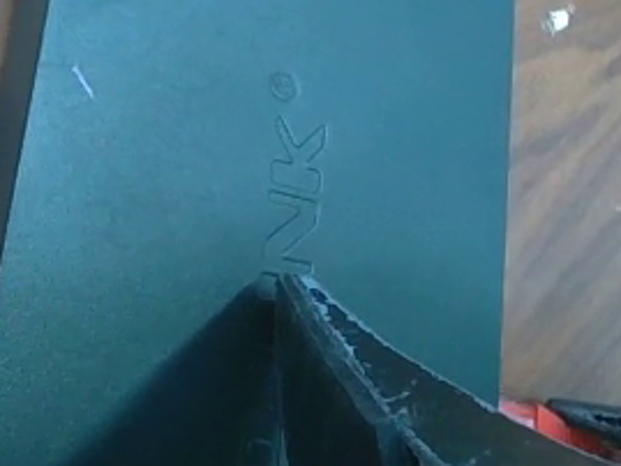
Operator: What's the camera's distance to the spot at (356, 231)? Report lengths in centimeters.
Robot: 16.5 cm
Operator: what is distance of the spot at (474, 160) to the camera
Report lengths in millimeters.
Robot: 182 mm
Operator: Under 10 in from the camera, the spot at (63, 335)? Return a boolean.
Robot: True
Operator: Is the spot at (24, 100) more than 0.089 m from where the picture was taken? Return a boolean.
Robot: True
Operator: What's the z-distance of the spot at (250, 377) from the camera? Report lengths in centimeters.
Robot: 14.9 cm
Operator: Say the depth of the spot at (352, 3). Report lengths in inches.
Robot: 6.7 in
